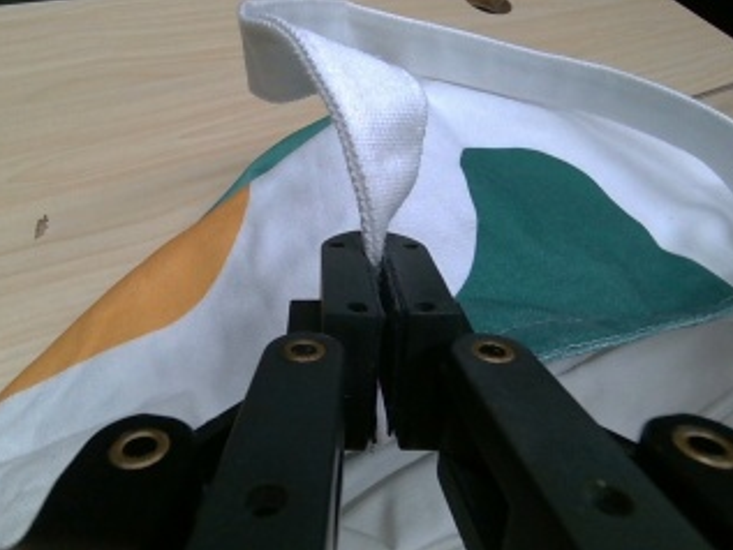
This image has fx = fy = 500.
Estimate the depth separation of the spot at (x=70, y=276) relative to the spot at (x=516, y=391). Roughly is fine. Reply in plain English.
18 centimeters, approximately.
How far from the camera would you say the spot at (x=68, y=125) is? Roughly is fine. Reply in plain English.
Estimated at 30 centimeters.
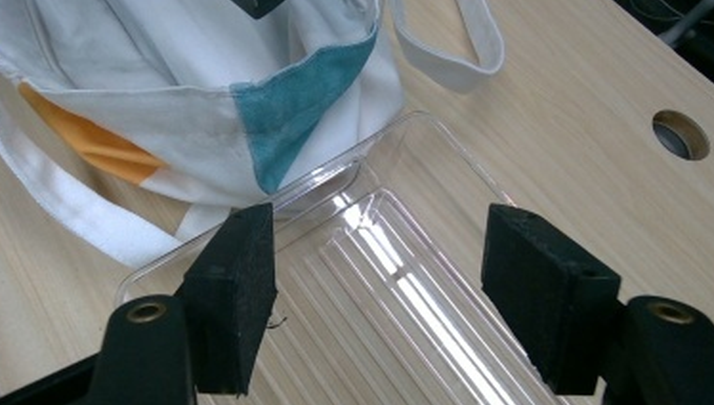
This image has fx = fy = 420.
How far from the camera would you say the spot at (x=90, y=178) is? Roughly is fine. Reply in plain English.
Estimated at 23 centimeters.
